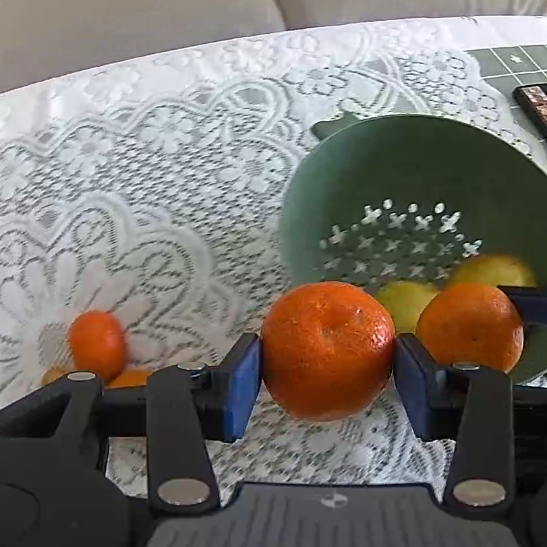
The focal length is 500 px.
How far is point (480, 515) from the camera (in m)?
0.06
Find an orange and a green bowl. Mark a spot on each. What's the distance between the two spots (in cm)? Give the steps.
Orange: pixel (328, 336), depth ≈ 14.2 cm
Green bowl: pixel (399, 197), depth ≈ 38.4 cm
Gap across the image ≈ 7.5 cm
Depth gap = 38.4 − 14.2 = 24.2 cm
Distance = √(gap across the image² + depth gap²) = √(7.5² + 24.2²) = 25.3 cm
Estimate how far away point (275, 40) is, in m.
0.51
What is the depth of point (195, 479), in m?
0.06
